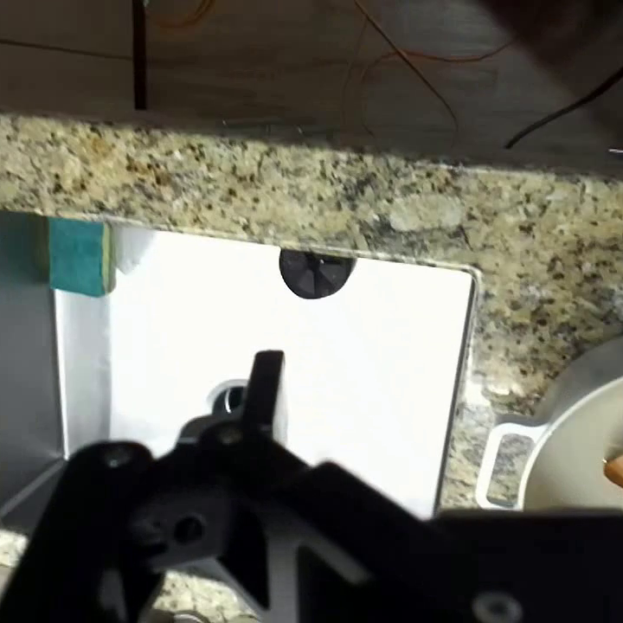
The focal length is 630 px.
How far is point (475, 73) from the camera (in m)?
1.286
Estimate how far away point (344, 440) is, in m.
0.801
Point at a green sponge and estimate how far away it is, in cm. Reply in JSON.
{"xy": [80, 247], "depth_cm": 76.5}
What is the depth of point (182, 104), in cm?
142.2
